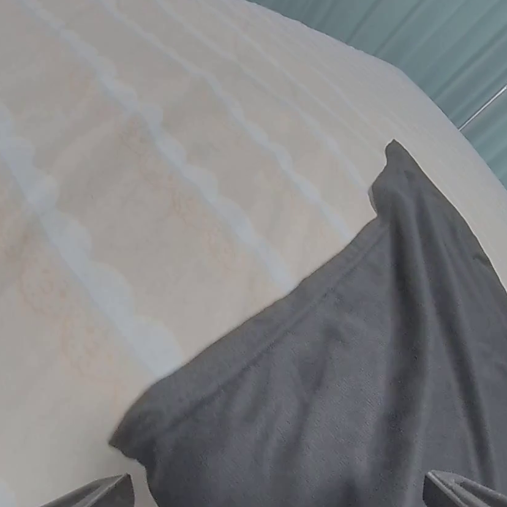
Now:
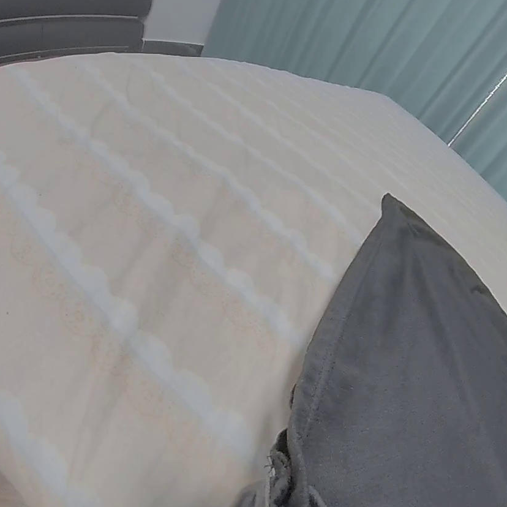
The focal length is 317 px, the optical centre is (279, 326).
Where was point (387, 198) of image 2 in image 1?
[394, 145]
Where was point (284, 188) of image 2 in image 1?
[275, 107]
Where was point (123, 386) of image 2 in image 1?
[19, 271]
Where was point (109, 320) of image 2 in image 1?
[23, 194]
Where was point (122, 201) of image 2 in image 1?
[79, 83]
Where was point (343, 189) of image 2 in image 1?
[342, 125]
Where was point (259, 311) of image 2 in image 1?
[219, 214]
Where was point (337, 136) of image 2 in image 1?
[343, 82]
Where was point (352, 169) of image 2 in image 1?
[355, 112]
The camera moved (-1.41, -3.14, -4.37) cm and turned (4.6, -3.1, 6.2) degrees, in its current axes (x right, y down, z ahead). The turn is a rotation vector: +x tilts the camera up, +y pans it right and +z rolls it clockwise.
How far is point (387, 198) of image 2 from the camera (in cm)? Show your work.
In image 1: (394, 145)
Lens distortion: too large to triangulate
Estimated depth ≈ 38.1 cm
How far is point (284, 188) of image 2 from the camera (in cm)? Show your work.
In image 1: (275, 107)
Lens distortion: too large to triangulate
Estimated depth ≈ 29.3 cm
